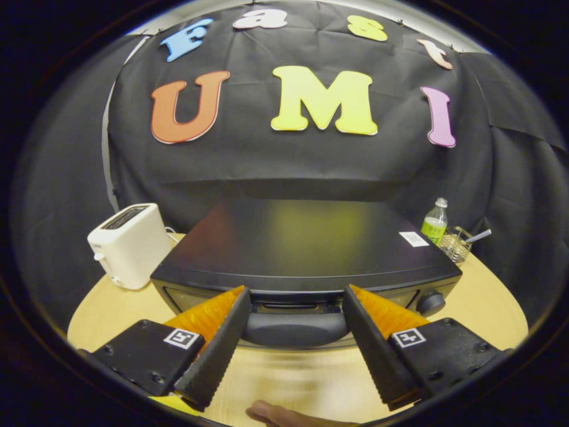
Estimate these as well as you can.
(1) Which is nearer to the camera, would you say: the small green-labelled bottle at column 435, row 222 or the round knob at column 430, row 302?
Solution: the round knob
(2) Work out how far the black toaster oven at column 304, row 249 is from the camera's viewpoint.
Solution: 19.3 cm
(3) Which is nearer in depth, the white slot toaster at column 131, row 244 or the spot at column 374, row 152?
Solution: the white slot toaster at column 131, row 244
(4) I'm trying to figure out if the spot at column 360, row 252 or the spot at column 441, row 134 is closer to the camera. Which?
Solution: the spot at column 360, row 252
